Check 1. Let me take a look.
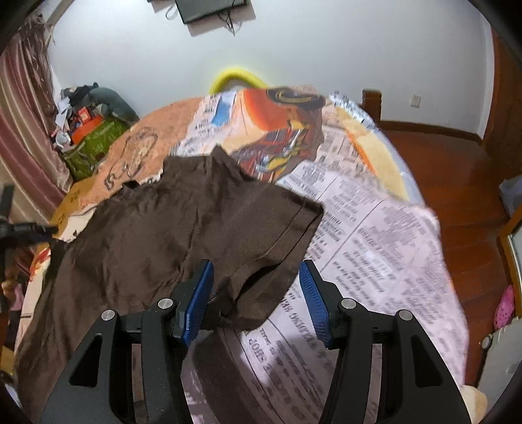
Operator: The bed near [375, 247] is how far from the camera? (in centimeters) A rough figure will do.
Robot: 11 cm
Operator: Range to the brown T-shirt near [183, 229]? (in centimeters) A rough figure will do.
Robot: 18 cm
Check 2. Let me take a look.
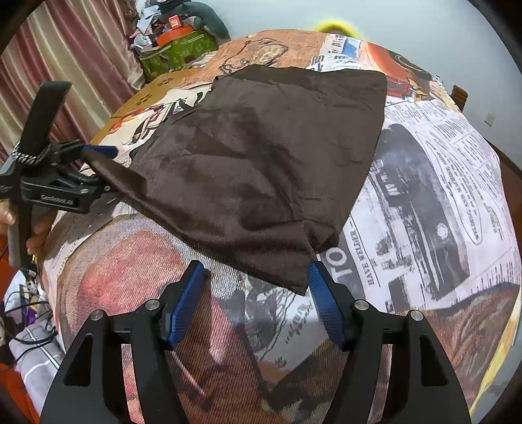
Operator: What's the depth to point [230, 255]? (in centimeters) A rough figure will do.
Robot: 12 cm
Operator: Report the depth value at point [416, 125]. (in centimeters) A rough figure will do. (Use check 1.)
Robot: 105 cm
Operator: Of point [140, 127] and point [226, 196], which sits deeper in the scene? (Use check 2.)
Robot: point [140, 127]
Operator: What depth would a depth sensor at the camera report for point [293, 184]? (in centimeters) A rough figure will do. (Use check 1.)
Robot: 18 cm
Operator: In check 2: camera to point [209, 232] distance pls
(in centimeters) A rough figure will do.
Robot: 13 cm
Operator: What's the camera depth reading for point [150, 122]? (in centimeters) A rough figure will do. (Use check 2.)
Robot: 29 cm
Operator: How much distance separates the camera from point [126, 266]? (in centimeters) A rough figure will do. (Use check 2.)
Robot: 11 cm
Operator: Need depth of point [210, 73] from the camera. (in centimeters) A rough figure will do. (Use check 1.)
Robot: 106 cm
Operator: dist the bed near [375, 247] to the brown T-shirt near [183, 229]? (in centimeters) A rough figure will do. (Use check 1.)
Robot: 16 cm
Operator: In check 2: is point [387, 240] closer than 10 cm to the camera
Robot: no
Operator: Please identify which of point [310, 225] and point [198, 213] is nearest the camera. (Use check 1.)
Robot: point [310, 225]
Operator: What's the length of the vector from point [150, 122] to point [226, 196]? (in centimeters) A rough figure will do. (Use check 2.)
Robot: 27 cm
